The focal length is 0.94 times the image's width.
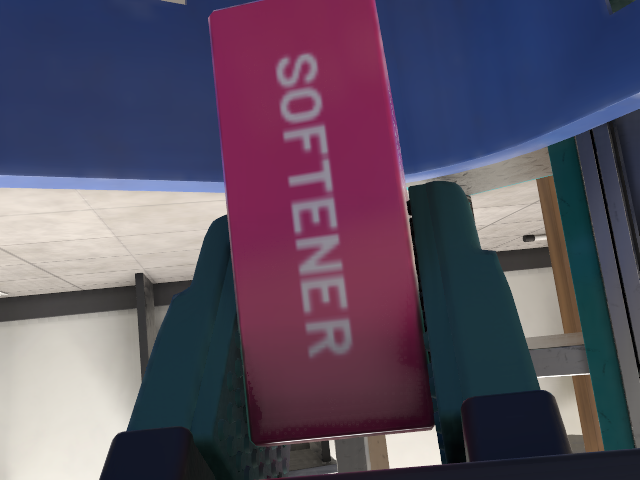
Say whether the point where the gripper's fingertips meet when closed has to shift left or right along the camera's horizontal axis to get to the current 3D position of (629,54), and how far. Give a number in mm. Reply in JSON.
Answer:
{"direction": "right", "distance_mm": 105}

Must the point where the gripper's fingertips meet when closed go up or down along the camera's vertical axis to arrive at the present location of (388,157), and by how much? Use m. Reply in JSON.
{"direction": "up", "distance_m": 0.019}

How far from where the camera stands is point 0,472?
2.393m

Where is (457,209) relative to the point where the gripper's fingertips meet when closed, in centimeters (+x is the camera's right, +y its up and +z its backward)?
(1.8, 1.1, 2.4)

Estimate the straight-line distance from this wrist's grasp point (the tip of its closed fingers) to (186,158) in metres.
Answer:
0.149

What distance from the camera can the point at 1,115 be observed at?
0.226 metres

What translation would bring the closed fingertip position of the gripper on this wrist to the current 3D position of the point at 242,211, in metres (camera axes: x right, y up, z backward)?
(-0.019, 0.010, 0.031)

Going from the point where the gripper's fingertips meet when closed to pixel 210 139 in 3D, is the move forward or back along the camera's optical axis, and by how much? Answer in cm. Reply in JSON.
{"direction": "forward", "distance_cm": 13.4}

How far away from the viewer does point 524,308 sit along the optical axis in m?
2.877

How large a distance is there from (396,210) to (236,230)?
0.026 metres

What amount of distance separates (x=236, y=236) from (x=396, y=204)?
2.7cm

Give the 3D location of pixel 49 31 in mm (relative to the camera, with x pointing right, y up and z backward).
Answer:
(-105, 81, -236)

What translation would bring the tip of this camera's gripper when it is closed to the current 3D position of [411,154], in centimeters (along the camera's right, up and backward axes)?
(3.8, 4.7, -15.8)

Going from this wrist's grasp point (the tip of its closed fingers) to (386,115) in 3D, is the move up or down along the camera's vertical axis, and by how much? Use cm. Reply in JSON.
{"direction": "up", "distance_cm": 2.6}

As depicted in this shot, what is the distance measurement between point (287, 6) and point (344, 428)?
0.231 ft

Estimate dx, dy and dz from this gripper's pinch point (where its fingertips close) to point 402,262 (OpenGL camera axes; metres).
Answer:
(0.007, 0.002, 0.037)

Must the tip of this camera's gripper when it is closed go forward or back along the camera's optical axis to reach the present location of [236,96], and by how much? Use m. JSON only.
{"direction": "back", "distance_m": 0.028}

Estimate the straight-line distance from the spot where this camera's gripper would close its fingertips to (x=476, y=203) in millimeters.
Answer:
1656

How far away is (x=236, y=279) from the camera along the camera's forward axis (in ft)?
0.324

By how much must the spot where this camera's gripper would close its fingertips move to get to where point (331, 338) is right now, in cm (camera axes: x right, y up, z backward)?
(-0.4, -0.9, 3.7)
